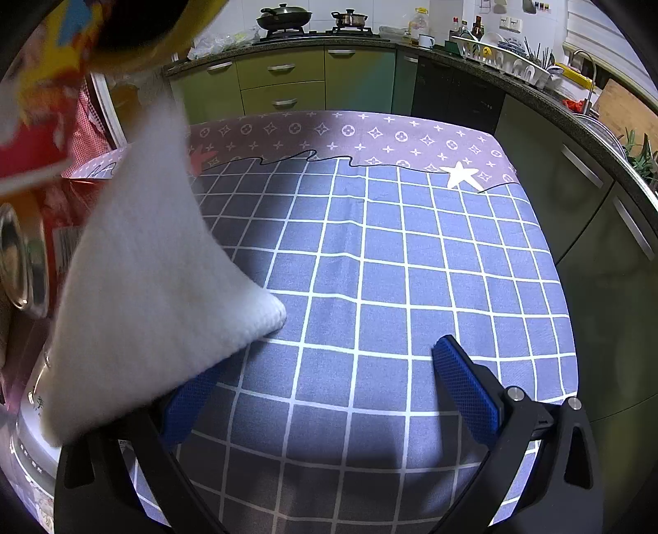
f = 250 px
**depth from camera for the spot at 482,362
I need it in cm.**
10.5 cm

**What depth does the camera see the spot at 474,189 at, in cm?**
17.8 cm

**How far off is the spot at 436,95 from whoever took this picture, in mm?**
777 mm

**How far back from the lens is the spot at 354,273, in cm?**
13.9 cm

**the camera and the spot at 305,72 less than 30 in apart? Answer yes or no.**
No

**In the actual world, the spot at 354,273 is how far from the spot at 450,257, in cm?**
6.2 cm

